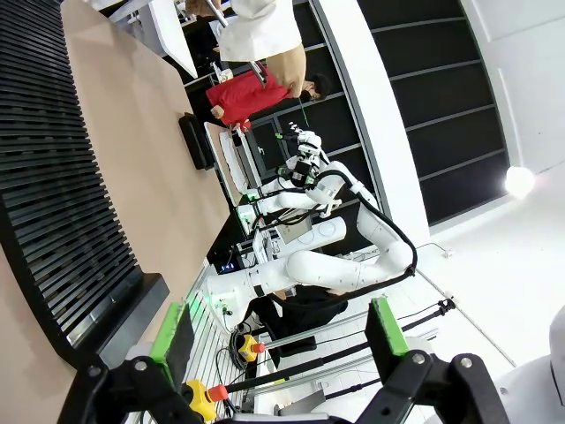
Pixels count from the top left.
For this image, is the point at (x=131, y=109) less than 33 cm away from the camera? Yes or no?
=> No
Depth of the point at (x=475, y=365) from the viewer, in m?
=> I'd say 0.096 m.
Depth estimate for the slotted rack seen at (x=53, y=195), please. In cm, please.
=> Roughly 24.8 cm from the viewpoint.
